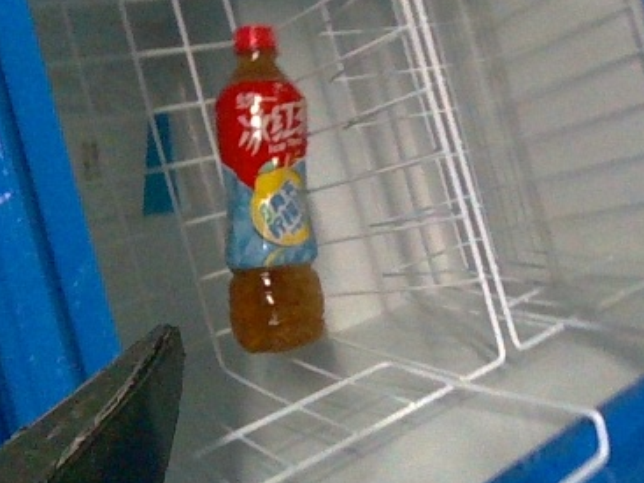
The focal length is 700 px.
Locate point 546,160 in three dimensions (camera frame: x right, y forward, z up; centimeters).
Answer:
(21.0, 63.0, 7.5)

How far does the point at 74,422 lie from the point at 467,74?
2.102 feet

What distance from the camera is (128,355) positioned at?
93 mm

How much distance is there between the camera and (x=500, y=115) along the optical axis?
65.7 centimetres

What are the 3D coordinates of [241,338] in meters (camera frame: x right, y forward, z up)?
(-0.053, 0.492, -0.065)

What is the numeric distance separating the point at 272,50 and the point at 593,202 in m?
0.313

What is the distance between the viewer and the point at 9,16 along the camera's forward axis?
0.697 feet

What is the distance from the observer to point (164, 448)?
0.318 feet

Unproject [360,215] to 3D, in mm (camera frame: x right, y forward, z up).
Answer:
(38, 673, 26)

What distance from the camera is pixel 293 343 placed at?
48.6cm

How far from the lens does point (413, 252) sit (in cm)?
70.0

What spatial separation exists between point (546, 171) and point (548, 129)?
4.0 centimetres

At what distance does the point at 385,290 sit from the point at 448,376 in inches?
7.48

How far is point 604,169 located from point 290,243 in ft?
0.960

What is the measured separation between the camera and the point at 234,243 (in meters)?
0.481

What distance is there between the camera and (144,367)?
9.0 cm

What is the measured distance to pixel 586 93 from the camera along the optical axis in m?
0.578
